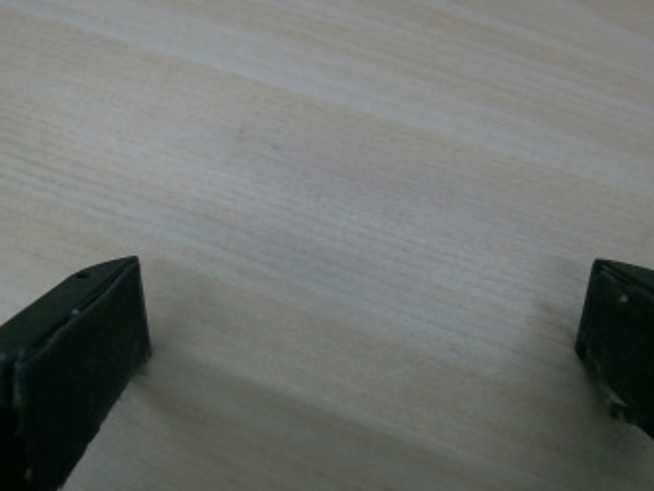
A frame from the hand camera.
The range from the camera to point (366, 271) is 106 mm.
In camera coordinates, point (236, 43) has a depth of 129 mm.
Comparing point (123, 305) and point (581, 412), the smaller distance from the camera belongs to point (123, 305).
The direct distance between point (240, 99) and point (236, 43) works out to 20 mm.
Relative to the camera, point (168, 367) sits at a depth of 98 mm.
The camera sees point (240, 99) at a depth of 122 mm.
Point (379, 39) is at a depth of 130 mm.
